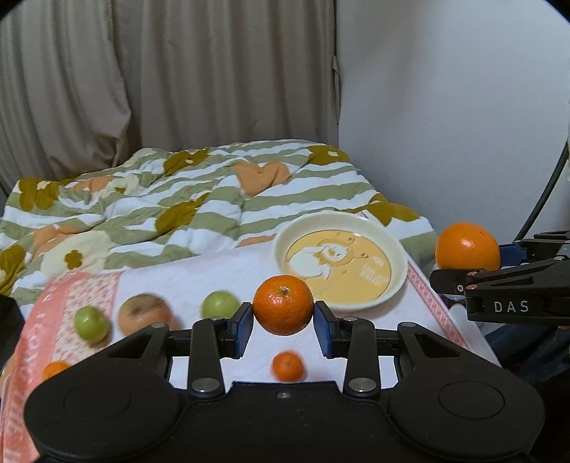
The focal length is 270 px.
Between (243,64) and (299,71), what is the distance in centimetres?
30.5

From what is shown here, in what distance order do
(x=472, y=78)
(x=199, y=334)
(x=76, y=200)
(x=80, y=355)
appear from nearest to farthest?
(x=199, y=334)
(x=80, y=355)
(x=472, y=78)
(x=76, y=200)

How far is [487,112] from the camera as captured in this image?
50.0 centimetres

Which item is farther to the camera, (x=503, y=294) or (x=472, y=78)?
(x=472, y=78)

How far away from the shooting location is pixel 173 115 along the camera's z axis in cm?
121.0

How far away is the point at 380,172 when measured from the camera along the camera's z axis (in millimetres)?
1110

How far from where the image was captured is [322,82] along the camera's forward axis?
1224mm

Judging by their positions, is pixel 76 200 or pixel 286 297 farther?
pixel 76 200

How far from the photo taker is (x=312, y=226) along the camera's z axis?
17.61 inches

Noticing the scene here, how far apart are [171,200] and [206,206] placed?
20.1cm

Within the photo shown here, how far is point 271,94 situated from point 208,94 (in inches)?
13.35

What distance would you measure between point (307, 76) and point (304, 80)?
32mm

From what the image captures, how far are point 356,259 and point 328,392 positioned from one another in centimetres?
36.0

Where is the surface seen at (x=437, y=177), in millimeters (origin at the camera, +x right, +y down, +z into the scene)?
(524, -246, 783)

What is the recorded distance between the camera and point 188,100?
117.1cm

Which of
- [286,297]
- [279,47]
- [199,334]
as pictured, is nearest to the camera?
[199,334]

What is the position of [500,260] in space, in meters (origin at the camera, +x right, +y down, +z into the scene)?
(0.174, 0.009, 0.162)

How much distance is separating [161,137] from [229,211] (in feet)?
2.763

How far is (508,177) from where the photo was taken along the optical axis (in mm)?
506

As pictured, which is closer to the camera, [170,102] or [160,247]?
[160,247]

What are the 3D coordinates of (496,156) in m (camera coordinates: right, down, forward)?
(0.581, -0.254, 0.526)

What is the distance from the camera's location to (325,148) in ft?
3.866

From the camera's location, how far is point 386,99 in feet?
2.963
